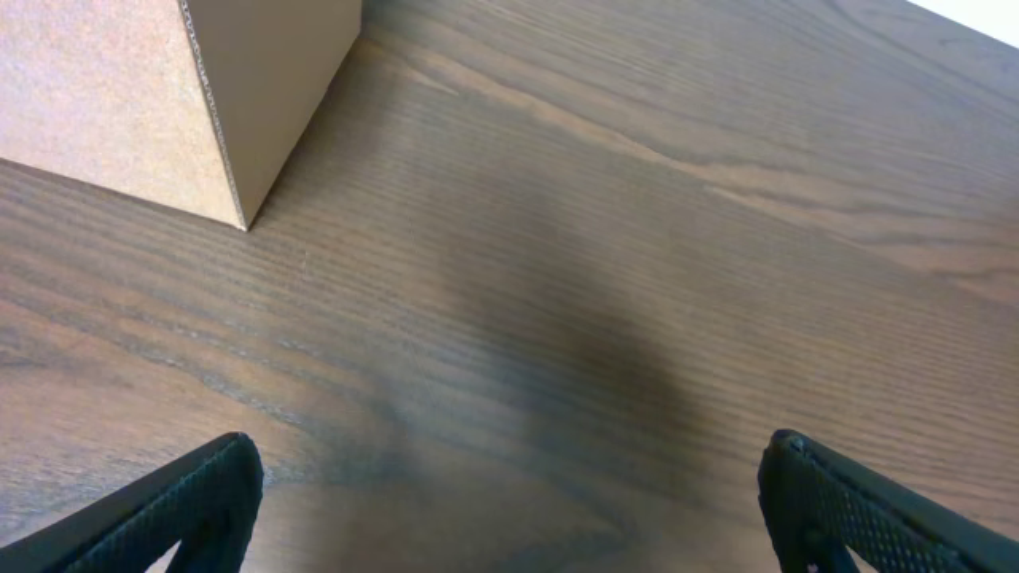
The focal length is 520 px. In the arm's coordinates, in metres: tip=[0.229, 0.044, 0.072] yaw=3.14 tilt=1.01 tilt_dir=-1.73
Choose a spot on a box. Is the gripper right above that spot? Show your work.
Box: pixel (161, 89)
Spot straight below the gripper: (439, 529)
Offset right in the picture ≈ -0.094 m
Offset up in the picture ≈ 0.099 m
Picture right, in the arm's axes = (cos(yaw), sin(yaw)) = (cos(3.14), sin(3.14)) = (-1.000, 0.002)
Picture up, in the arm's axes = (-sin(yaw), cos(yaw)) = (-0.002, -1.000)
Move = offset right * picture right + offset up * picture up = -0.094 * (-1.000, 0.002) + 0.099 * (-0.002, -1.000) = (0.094, -0.099) m
New position = tip + move = (0.229, 0.044) + (0.094, -0.099) = (0.323, -0.055) m
Length of the move = sqrt(0.094^2 + (-0.099)^2) = 0.137 m
Lined up (within 0.02 m)? 0.137 >= 0.02, so no
